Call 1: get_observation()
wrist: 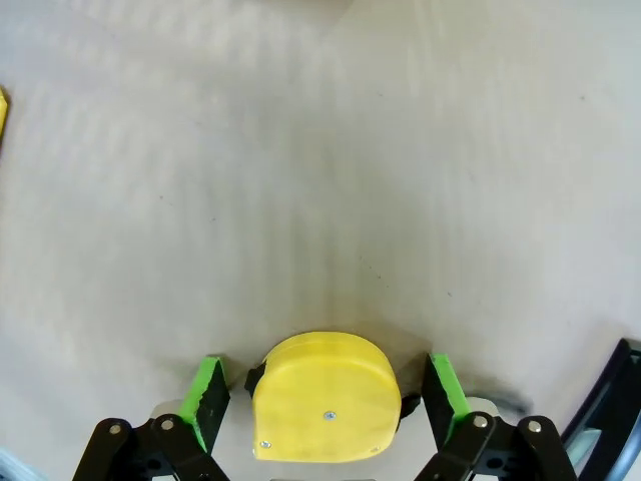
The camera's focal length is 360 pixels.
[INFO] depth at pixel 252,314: 0.14 m
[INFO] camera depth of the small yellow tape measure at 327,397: 0.12 m
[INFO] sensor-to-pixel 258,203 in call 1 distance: 0.13 m
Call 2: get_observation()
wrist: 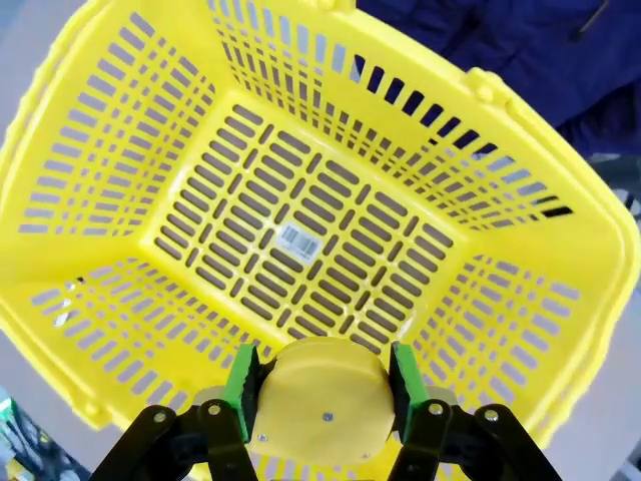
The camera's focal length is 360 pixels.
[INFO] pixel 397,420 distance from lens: 0.11 m
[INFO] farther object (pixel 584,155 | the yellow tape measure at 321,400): pixel 584,155
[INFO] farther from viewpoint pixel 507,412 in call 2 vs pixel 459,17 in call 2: pixel 459,17 in call 2
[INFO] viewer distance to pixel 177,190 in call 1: 0.12 m
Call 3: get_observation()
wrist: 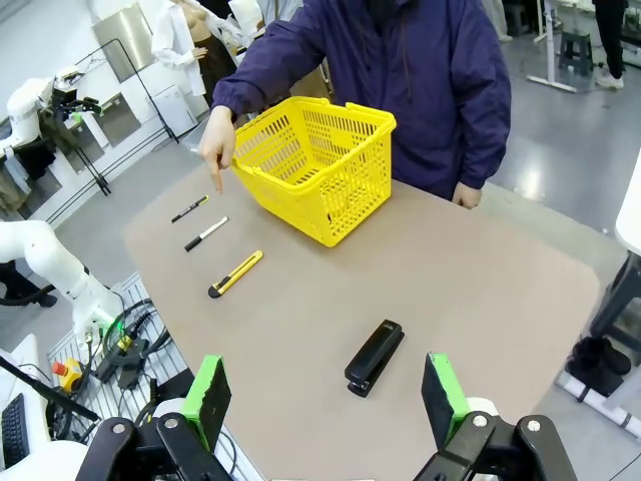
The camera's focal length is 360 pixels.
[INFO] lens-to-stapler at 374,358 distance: 0.50 m
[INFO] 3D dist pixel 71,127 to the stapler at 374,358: 4.28 m
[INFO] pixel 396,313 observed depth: 0.58 m
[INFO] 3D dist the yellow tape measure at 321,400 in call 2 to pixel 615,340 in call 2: 0.43 m
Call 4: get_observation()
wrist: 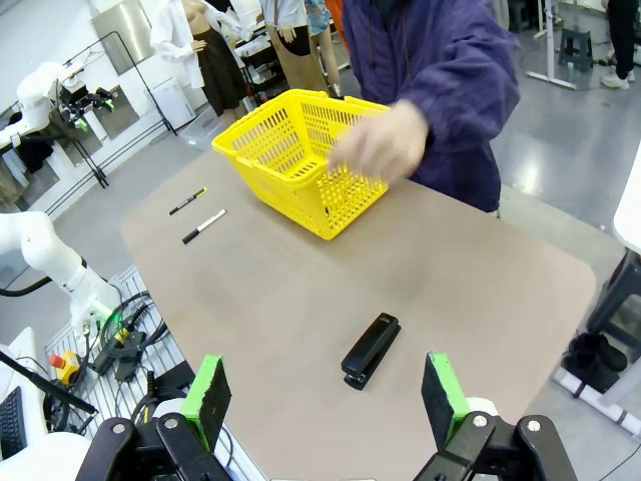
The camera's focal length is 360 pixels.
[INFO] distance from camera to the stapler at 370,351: 0.50 m
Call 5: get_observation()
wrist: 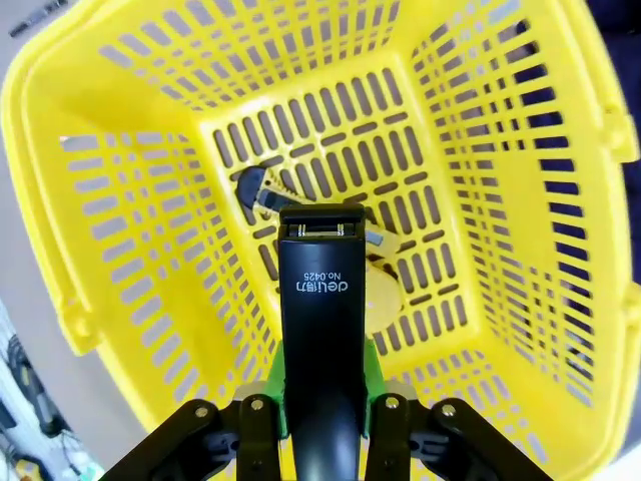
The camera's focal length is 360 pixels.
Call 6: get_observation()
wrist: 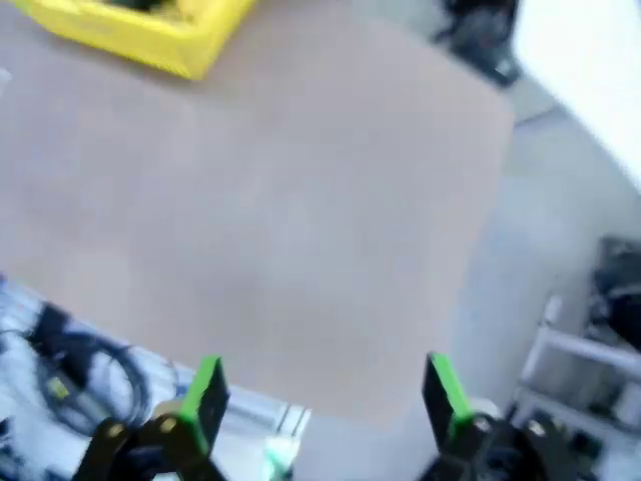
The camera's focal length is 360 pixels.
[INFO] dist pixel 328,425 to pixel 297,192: 1.28 m
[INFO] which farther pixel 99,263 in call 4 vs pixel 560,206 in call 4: pixel 99,263 in call 4
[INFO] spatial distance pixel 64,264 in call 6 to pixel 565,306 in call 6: 2.23 m
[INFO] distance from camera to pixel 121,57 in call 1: 0.11 m
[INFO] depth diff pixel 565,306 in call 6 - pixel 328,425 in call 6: 0.30 m
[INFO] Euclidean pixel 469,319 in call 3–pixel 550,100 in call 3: 2.84 m
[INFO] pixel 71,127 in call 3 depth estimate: 3.26 m
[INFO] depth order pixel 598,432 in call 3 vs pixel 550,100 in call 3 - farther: pixel 550,100 in call 3
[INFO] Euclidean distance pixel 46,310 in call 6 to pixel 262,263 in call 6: 0.42 m
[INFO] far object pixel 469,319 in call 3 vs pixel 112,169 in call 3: pixel 112,169 in call 3
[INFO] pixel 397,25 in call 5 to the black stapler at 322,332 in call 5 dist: 0.22 m
